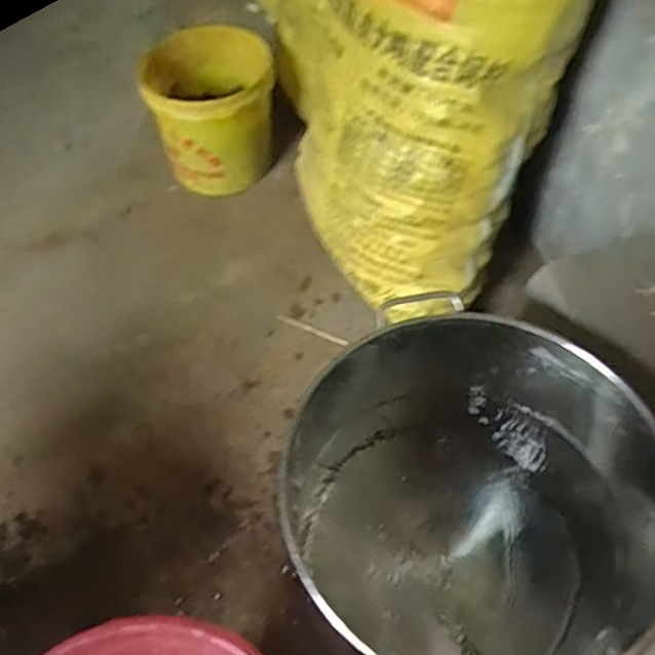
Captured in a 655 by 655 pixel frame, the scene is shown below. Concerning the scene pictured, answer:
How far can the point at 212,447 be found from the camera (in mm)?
1171

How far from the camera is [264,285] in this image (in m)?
1.359

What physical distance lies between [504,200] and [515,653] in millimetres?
693

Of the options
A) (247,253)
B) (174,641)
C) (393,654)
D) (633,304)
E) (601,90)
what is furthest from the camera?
(247,253)

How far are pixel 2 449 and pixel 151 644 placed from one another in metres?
0.686

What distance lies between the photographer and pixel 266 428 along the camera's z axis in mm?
1180

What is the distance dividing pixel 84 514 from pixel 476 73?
904 mm

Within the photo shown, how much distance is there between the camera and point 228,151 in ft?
4.689

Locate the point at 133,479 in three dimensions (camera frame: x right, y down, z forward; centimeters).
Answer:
(-32.4, 25.6, 113.8)

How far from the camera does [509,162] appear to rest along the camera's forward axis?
1.081 meters

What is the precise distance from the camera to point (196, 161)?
1455 millimetres

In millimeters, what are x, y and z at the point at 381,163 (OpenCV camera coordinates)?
(85, -259, 1075)

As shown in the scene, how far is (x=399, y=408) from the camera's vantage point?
97.7 cm

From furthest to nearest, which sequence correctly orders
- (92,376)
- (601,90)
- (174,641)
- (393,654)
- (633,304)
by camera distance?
(92,376) > (601,90) > (633,304) > (393,654) > (174,641)

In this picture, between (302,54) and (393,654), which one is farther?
(302,54)

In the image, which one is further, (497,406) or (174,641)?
(497,406)

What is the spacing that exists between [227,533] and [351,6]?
852 millimetres

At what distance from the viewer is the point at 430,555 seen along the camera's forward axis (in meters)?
0.879

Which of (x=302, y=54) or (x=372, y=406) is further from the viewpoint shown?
(x=302, y=54)

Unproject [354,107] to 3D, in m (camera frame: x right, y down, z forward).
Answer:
(0.043, -0.350, 1.081)

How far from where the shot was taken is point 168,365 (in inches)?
49.21

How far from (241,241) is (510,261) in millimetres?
557

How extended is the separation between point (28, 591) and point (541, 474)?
2.562 feet
